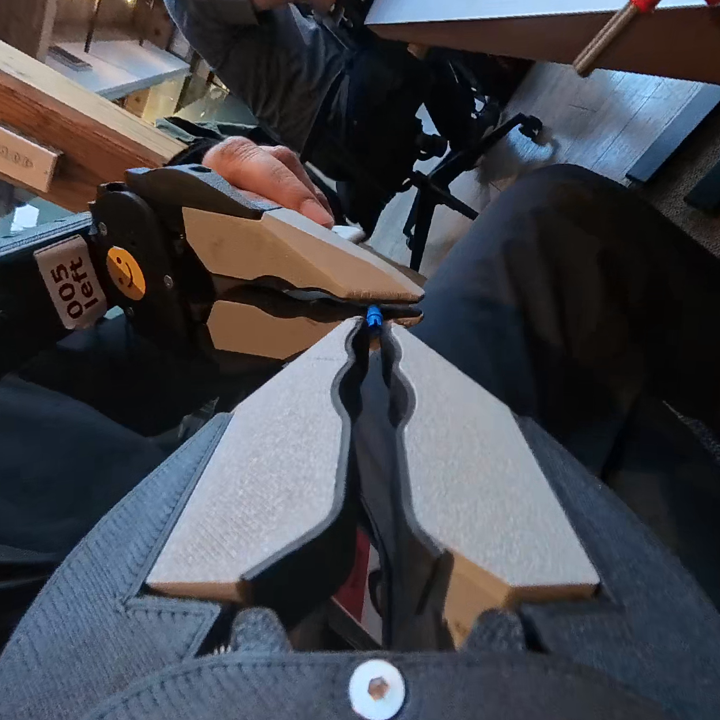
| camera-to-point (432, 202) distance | 1596 mm. |
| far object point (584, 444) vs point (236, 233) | Point (584, 444). |
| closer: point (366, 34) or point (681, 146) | Point (681, 146). |
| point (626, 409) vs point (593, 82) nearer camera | Point (626, 409). |
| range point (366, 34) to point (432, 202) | 514 mm. |
